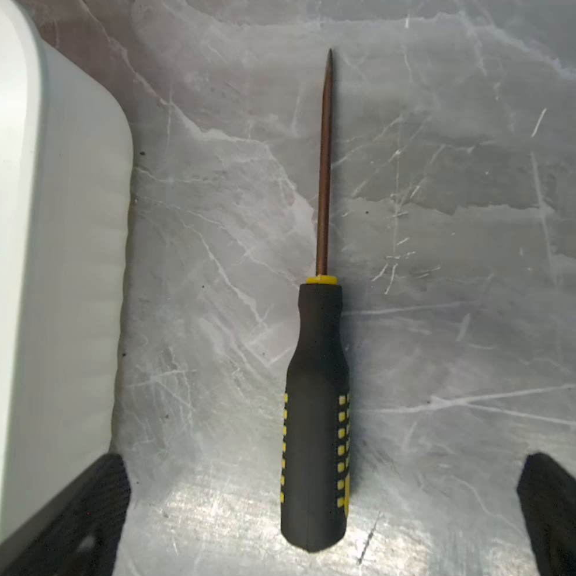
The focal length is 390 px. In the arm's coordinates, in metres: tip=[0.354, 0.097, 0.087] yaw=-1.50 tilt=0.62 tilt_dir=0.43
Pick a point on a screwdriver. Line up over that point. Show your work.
Screwdriver: at (317, 384)
Where the gripper would land: (372, 398)
Gap right in the image ≈ -0.017 m
Gap up in the image ≈ 0.009 m
Image right, in the arm's axes = (cos(yaw), sin(yaw)) = (cos(-1.50), sin(-1.50)) = (0.071, -0.997)
Image up, in the arm's axes = (-sin(yaw), cos(yaw)) = (0.997, 0.071)
Move = gap right × image right + gap up × image up = -0.017 × (0.071, -0.997) + 0.009 × (0.997, 0.071) = (0.008, 0.018) m
Target = tip + move = (0.354, 0.097) + (0.008, 0.018) = (0.362, 0.115) m
Length of the move = √(0.008² + 0.018²) = 0.01970 m
Lined up before the move (within 0.02 m)? 0.01970 < 0.02, so yes
